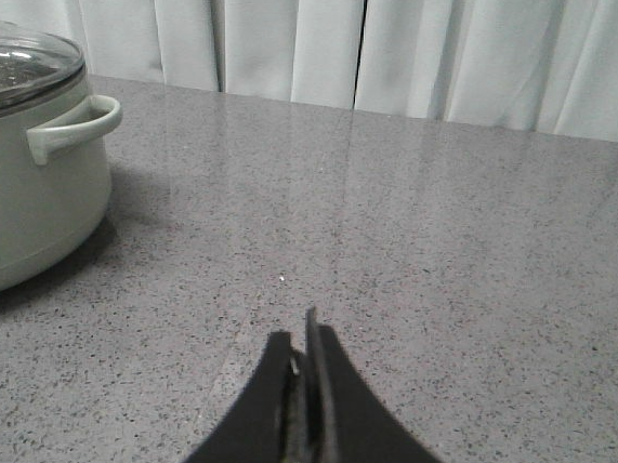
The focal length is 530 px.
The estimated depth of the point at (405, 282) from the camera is 422 mm.
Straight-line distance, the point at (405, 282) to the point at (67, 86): 282 mm.
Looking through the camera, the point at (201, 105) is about 724 mm away.
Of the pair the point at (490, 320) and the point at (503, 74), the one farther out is the point at (503, 74).
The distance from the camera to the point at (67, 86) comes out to 352 mm.
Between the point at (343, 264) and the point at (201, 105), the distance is 392 mm.
